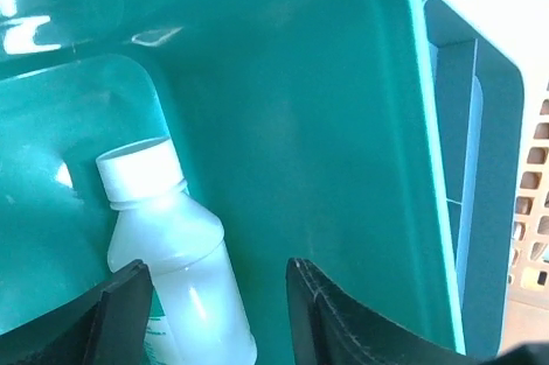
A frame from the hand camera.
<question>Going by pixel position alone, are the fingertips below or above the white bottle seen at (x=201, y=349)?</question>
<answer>above</answer>
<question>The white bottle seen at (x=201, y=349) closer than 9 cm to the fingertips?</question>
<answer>yes</answer>
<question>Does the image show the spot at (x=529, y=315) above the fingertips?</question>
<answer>no</answer>
